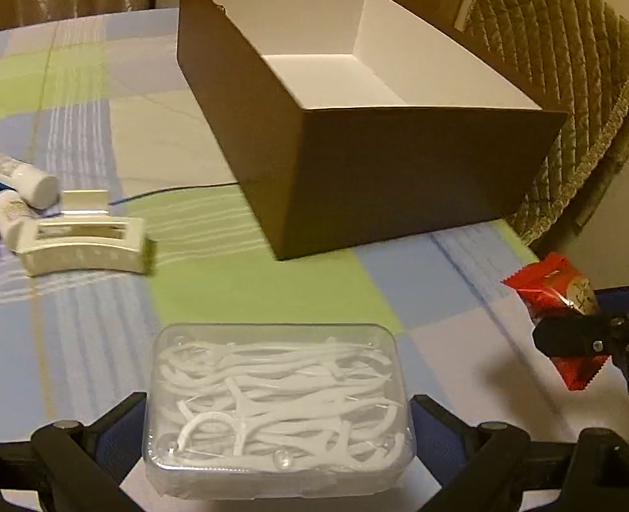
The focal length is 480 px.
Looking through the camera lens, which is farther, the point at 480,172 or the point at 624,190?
the point at 624,190

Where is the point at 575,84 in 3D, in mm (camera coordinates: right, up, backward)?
(431, 286, -665)

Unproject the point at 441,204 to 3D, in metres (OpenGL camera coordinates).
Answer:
(0.095, 0.039, -0.348)

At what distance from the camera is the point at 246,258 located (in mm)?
316

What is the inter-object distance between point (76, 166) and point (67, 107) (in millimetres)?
108

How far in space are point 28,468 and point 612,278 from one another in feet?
2.946

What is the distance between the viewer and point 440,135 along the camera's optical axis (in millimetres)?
290

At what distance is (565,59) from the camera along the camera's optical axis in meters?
0.672

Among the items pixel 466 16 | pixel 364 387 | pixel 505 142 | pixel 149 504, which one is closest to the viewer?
pixel 364 387

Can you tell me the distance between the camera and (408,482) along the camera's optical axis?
0.229m

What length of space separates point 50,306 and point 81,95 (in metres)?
0.272

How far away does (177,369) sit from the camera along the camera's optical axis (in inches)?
5.55

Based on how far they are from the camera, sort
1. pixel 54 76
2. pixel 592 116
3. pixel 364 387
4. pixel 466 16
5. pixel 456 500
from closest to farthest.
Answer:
pixel 456 500 < pixel 364 387 < pixel 54 76 < pixel 592 116 < pixel 466 16

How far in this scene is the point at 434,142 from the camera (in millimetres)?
292

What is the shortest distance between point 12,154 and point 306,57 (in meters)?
0.370

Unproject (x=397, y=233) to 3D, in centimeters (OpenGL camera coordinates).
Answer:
(6.2, 1.7, -35.3)

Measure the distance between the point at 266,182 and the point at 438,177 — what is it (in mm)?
119

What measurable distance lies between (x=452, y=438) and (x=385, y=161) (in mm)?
207

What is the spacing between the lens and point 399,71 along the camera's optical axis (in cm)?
52.2

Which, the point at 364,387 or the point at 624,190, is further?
the point at 624,190

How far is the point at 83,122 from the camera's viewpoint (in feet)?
1.294

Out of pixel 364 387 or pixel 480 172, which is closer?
pixel 364 387

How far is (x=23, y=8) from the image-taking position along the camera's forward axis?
1146 millimetres
